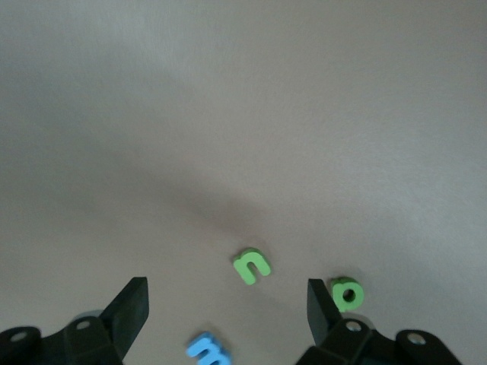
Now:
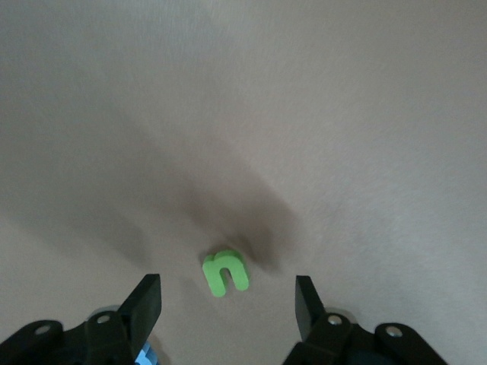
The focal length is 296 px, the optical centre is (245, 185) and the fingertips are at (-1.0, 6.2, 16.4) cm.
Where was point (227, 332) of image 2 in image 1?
[265, 310]
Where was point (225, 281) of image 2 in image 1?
[253, 272]
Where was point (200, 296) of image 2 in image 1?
[234, 284]
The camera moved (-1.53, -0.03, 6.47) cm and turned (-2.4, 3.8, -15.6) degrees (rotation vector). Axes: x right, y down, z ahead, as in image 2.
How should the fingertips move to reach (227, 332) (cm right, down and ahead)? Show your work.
Same point in image 1: (265, 310)
Lens distortion: small
Corrected for the turn = (265, 310) rotated by (2.4, -3.8, 15.6) degrees = (213, 294)
Parallax in y = 294 - 332 = -38 px
Pixels from centre = 294 - 185 = 109 px
Depth = (focal length * move down - pixels from centre * move ahead) / parallax = (296 * (-0.03) - 109 * 6.47) / (-38) = (-8.88 - 705.23) / (-38) = -714.11 / (-38) = 18.8 cm
Right of the camera = (x - centre x) * depth / focal length = (227 - 245) * 18.8 / 296 = -1.1 cm
Down from the camera = (y - centre y) * depth / focal length = (332 - 185) * 18.8 / 296 = 9.3 cm
From the fingertips = (right, down, depth) - fingertips = (-1.1, 9.3, 18.8) - (-1.0, 6.2, 16.4) = (-0.1, 3.1, 2.4) cm
If I closed now, would that point be between the fingertips? no
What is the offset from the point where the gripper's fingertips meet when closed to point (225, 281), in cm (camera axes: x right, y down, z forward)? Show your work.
Same point in image 1: (253, 272)
Lens distortion: small
Corrected for the turn = (253, 272) rotated by (2.4, -3.8, 15.6) degrees = (212, 255)
Parallax in y = 255 - 281 = -26 px
Pixels from centre = 255 - 185 = 70 px
Depth = (focal length * move down - pixels from centre * move ahead) / parallax = (296 * (-0.03) - 70 * 6.47) / (-26) = (-8.88 - 452.9) / (-26) = -461.78 / (-26) = 17.8 cm
Right of the camera = (x - centre x) * depth / focal length = (225 - 245) * 17.8 / 296 = -1.2 cm
Down from the camera = (y - centre y) * depth / focal length = (281 - 185) * 17.8 / 296 = 5.8 cm
From the fingertips = (right, down, depth) - fingertips = (-1.2, 5.8, 17.8) - (-1.0, 6.2, 16.4) = (-0.2, -0.4, 1.4) cm
If I closed now, would that point be between the fingertips? maybe
